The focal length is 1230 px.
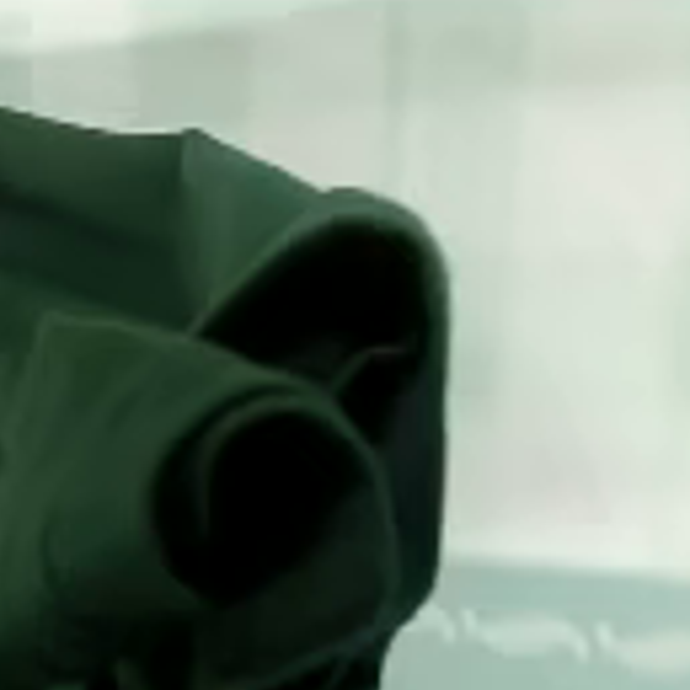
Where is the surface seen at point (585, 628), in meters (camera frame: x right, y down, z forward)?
(0.060, 0.071, 0.307)

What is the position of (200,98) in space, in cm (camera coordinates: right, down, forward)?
(-4.1, -7.0, 35.8)

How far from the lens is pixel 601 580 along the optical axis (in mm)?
305

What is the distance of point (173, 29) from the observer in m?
0.364

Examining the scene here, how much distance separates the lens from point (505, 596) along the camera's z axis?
0.315 m

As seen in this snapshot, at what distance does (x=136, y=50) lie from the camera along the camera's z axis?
14.54 inches

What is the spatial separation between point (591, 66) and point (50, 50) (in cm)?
16.8

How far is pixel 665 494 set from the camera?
30.0 cm

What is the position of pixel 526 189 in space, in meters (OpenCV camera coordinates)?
(0.044, -0.037, 0.315)

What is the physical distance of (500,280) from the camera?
12.51 inches

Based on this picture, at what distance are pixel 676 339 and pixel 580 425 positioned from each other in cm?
3.0

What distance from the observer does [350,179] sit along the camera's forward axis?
337mm

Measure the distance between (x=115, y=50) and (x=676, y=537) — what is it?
8.34 inches

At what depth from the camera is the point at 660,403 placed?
0.301 m

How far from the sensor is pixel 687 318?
298mm

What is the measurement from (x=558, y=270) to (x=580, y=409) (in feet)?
0.113

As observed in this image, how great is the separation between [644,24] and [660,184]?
0.037 metres
